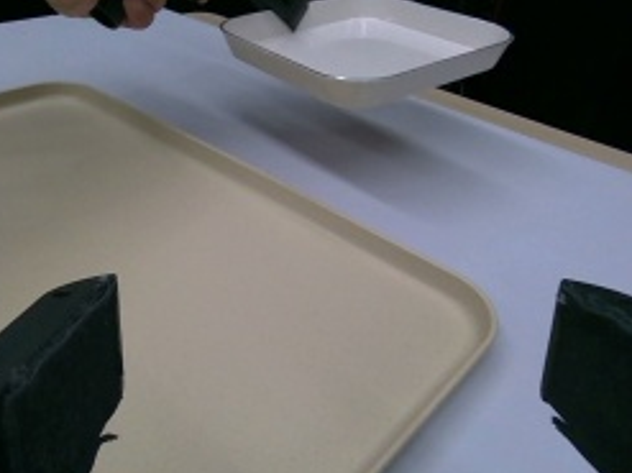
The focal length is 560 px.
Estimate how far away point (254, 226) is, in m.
0.31
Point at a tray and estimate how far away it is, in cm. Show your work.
Position in the image: (379, 47)
Edge pixels: (263, 69), (492, 23)
Apparent size = √((492 − 263)² + (69 − 23)²) = 234 px
Physical size ≈ 16.0 cm
Depth = focal length × physical size / apparent size = 560 × 16.0 / 234 = 38.3 cm
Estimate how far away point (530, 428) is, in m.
0.22
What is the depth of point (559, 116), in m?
1.58
